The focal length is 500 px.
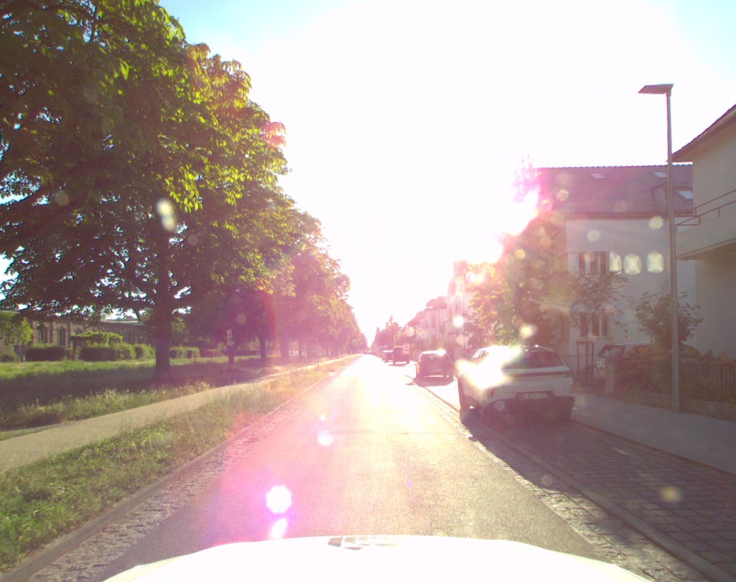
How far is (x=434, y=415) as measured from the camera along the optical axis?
39.2 ft

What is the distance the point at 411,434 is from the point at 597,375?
10.9 meters

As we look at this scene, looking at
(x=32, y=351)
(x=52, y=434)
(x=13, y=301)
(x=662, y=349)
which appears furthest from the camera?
(x=32, y=351)

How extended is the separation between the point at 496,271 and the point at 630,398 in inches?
426

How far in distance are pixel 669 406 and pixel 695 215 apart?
620 centimetres

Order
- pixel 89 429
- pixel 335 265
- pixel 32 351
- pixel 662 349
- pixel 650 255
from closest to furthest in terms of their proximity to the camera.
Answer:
pixel 89 429 → pixel 662 349 → pixel 650 255 → pixel 335 265 → pixel 32 351

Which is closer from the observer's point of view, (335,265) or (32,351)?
(335,265)

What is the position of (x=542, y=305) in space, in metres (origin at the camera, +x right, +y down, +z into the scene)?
(9.56, 0.87, 27.55)

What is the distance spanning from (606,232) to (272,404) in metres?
18.8

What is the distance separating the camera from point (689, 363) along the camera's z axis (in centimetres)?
1073

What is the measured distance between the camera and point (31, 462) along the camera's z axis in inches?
243

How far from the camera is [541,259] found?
26.2 meters

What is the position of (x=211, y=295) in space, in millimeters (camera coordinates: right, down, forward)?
(-6379, 225, 20175)

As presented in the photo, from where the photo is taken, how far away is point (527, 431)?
920 cm

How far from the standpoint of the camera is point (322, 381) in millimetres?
25386

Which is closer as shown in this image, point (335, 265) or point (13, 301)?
point (13, 301)

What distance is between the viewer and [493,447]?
8063 mm

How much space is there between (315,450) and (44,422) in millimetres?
6196

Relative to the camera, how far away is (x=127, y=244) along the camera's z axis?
15349mm

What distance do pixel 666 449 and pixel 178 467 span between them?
694cm

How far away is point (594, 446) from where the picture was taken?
7656 millimetres

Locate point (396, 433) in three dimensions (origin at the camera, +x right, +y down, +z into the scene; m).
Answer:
(0.54, 2.69, 9.25)

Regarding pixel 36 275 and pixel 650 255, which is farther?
pixel 650 255
